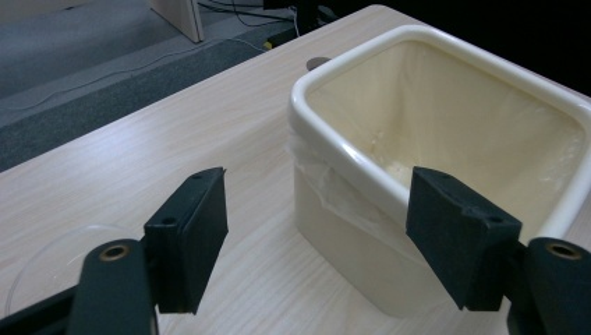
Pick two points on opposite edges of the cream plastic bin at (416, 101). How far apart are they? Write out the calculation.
Actual span ≈ 22.0 cm
Edges: (299, 228), (558, 87)
Apparent span = √((558 − 299)² + (228 − 87)²) = 295 px
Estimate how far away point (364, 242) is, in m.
0.201
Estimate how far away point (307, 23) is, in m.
1.557
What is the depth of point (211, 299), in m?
0.251
